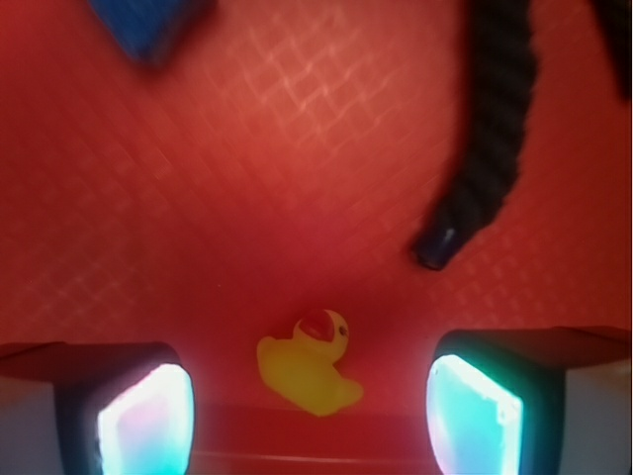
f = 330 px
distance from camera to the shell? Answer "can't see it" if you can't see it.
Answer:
can't see it
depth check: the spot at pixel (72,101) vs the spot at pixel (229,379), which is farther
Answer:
the spot at pixel (229,379)
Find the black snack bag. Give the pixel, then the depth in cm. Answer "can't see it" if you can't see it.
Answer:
can't see it
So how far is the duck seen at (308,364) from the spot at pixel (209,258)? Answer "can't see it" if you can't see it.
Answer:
4.5cm
